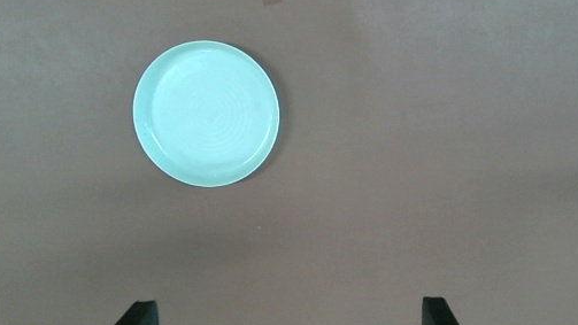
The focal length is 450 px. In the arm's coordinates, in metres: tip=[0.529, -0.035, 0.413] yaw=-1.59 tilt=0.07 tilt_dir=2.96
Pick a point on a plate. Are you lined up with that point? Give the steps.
Plate: pixel (206, 102)
Going straight down, the gripper lands at: (316, 136)
Gap right in the image: about -0.141 m
Gap up in the image: about 0.046 m
Image right, in the arm's axes = (cos(yaw), sin(yaw)) = (cos(-1.59), sin(-1.59)) = (-0.019, -1.000)
Image up, in the arm's axes = (-sin(yaw), cos(yaw)) = (1.000, -0.019)
Move = gap right * image right + gap up * image up = -0.141 * (-0.019, -1.000) + 0.046 * (1.000, -0.019) = (0.049, 0.140) m
Target = tip + move = (0.529, -0.035) + (0.049, 0.140) = (0.578, 0.105) m
Distance to move = sqrt(0.049^2 + 0.140^2) = 0.148 m
Lined up (within 0.02 m)? 0.148 >= 0.02, so no
